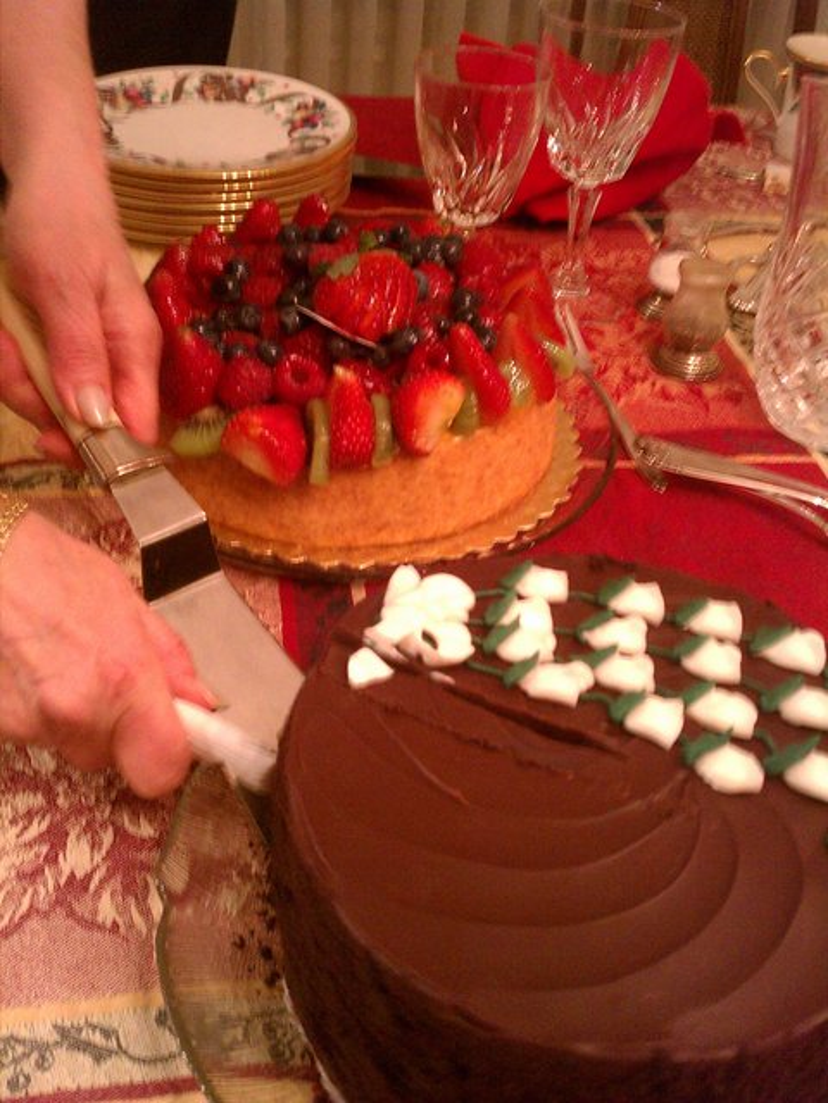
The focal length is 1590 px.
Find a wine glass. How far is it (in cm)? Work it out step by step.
Position in the image: (476, 128)
Opposite edges: (466, 233), (482, 47)
Apparent size = √((482 − 466)² + (233 − 47)²) = 187 px
Physical size ≈ 12.8 cm
Depth = focal length × physical size ÷ apparent size = 1590 × 12.8 ÷ 187 = 108.8 cm
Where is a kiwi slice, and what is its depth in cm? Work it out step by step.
Position in the image: (319, 440)
Opposite edges: (318, 398), (319, 485)
Apparent size = √((319 − 318)² + (485 − 398)²) = 87 px
Physical size ≈ 4.8 cm
Depth = focal length × physical size ÷ apparent size = 1590 × 4.8 ÷ 87 = 87.7 cm
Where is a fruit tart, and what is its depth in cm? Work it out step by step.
Position in the image: (352, 378)
Opposite edges: (166, 354), (552, 405)
Apparent size = √((552 − 166)² + (405 − 354)²) = 389 px
Physical size ≈ 22.5 cm
Depth = focal length × physical size ÷ apparent size = 1590 × 22.5 ÷ 389 = 92.0 cm
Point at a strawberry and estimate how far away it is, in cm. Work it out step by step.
Position in the image: (368, 293)
Opposite edges: (314, 300), (416, 288)
Apparent size = √((416 − 314)² + (300 − 288)²) = 103 px
Physical size ≈ 6.0 cm
Depth = focal length × physical size ÷ apparent size = 1590 × 6.0 ÷ 103 = 92.6 cm
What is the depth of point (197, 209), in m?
1.097
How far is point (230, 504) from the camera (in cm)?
91.0
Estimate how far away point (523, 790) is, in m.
0.710
